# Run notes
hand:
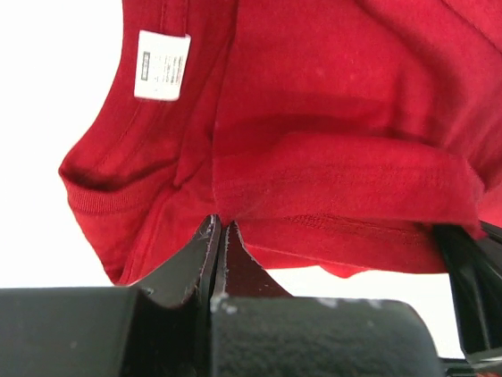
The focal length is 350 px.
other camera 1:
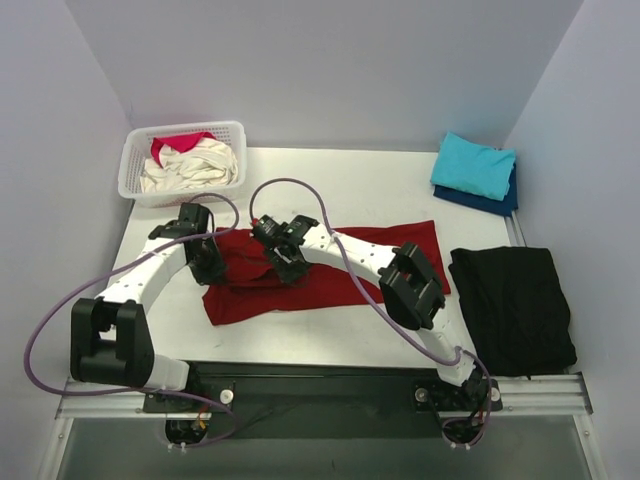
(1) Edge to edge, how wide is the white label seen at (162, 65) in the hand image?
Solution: 20 mm
